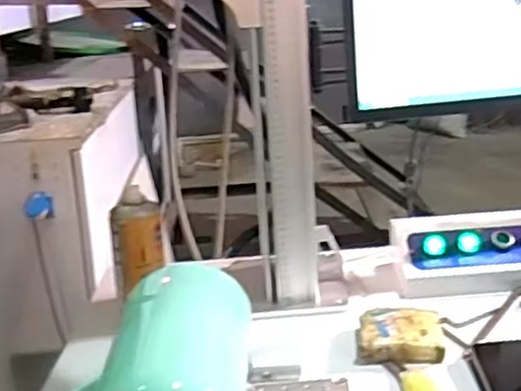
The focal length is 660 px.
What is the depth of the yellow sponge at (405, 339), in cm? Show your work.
Edges: (355, 338), (444, 336)
Real size ≈ 10.7 cm
Size in pixels = √((444 − 355)² + (338 − 336)²) = 89 px
Distance = focal length × real size ÷ size in pixels = 660 × 10.7 ÷ 89 = 79.3 cm
